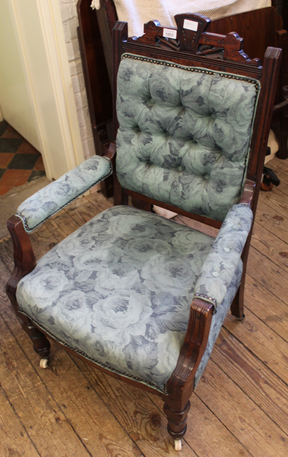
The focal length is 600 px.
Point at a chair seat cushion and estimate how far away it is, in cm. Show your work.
Location: (120, 291)
Opposite edges: (31, 317), (236, 284)
Span in the image = √((236 − 31)² + (317 − 284)²) = 208 px
True span ≈ 59.2 cm
Depth = focal length × true span ÷ span in the image = 600 × 59.2 ÷ 208 = 170.8 cm
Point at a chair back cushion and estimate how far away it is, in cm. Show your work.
Location: (183, 133)
Opposite edges: (142, 56), (224, 216)
Span in the image = √((224 − 142)² + (216 − 56)²) = 180 px
True span ≈ 52.6 cm
Depth = focal length × true span ÷ span in the image = 600 × 52.6 ÷ 180 = 175.3 cm
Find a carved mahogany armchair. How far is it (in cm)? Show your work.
Location: (151, 256)
Opposite edges: (106, 371), (208, 19)
Span in the image = √((208 − 106)² + (371 − 19)²) = 366 px
True span ≈ 104.6 cm
Depth = focal length × true span ÷ span in the image = 600 × 104.6 ÷ 366 = 171.5 cm
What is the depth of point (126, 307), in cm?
166.9
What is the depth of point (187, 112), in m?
1.730
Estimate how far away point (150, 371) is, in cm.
156.4
